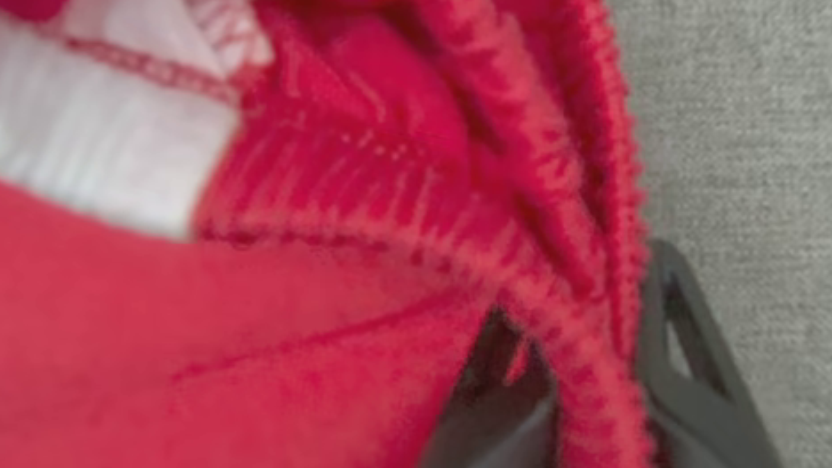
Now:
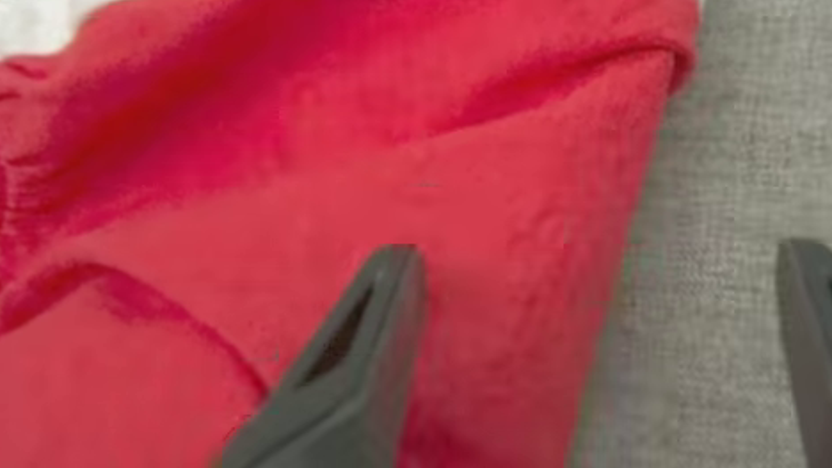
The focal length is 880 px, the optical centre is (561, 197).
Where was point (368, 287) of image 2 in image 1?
moved
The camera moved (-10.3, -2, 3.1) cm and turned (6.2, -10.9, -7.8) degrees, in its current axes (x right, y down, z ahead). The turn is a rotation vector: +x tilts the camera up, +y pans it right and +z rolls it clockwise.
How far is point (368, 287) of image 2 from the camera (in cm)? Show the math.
Same point in image 1: it moved, so can't triangulate
Depth ≈ 9.8 cm
